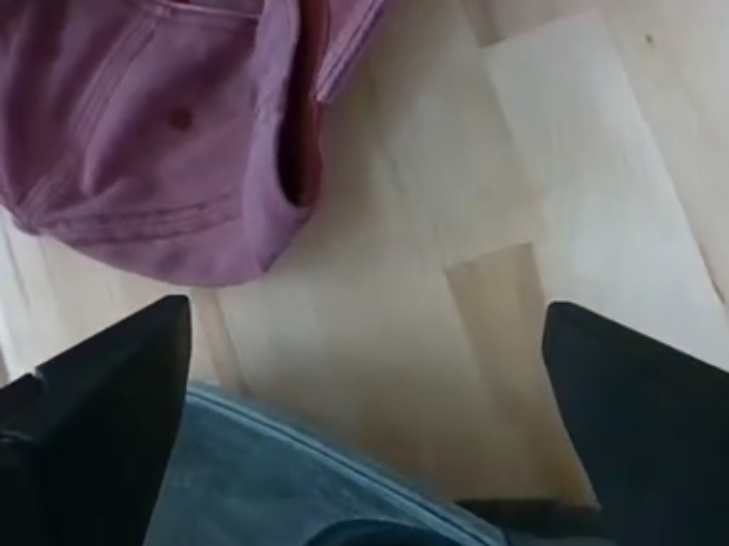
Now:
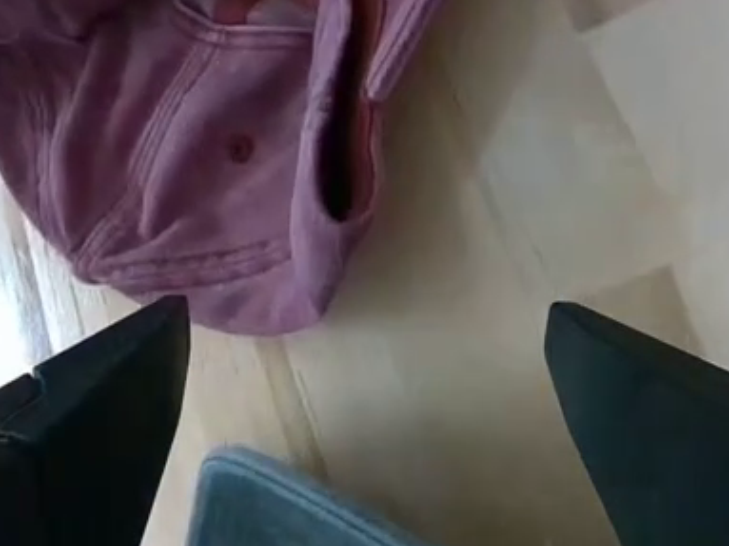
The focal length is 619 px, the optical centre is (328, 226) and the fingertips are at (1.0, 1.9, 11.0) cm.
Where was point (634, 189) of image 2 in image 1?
[509, 181]
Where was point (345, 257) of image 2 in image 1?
[293, 232]
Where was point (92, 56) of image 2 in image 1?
[28, 12]
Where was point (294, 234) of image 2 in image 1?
[248, 209]
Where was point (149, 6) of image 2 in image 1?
out of view
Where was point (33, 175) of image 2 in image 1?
out of view
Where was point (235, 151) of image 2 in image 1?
[174, 119]
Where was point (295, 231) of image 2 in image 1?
[250, 207]
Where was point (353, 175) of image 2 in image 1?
[304, 167]
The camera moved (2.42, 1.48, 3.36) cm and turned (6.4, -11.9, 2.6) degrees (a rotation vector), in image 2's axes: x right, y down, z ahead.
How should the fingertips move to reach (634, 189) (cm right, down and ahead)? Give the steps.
Same point in image 1: (509, 181)
Lens distortion: small
Without the rotation = (509, 181) rotated by (-6.4, 11.9, -2.6) degrees = (658, 238)
Parallax in y = 238 - 189 = 49 px
Pixels from centre = 238 - 226 = 12 px
Depth = (focal length · move down - pixels from centre · move ahead) / parallax = (619 · 1.48 - 12 · 3.36) / 49 = (916.12 - 40.32) / 49 = 875.8 / 49 = 17.9 cm
Right of the camera = (x - centre x) · depth / focal length = (634 - 328) · 17.9 / 619 = 8.8 cm
Down from the camera = (y - centre y) · depth / focal length = (189 - 226) · 17.9 / 619 = -1.1 cm
Offset = (right, down, depth) - fingertips = (8.8, -1.1, 17.9) - (1.0, 1.9, 11.0) = (7.8, -3.0, 6.9) cm
Is that point where the fingertips would close? no
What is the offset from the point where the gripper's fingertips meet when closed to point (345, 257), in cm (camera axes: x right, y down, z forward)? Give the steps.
Same point in image 1: (293, 232)
Lens distortion: small
Without the rotation = (293, 232) rotated by (-6.4, 11.9, -2.6) degrees = (425, 301)
Parallax in x = 425 - 345 = 80 px
Pixels from centre = 425 - 328 = 97 px
Depth = (focal length · move right - pixels from centre · move ahead) / parallax = (619 · 2.42 - 97 · 3.36) / 80 = (1497.98 - 325.92) / 80 = 1172.06 / 80 = 14.7 cm
Right of the camera = (x - centre x) · depth / focal length = (345 - 328) · 14.7 / 619 = 0.4 cm
Down from the camera = (y - centre y) · depth / focal length = (257 - 226) · 14.7 / 619 = 0.7 cm
Offset = (right, down, depth) - fingertips = (0.4, 0.7, 14.7) - (1.0, 1.9, 11.0) = (-0.6, -1.2, 3.7) cm
Is that point where the fingertips would close? no
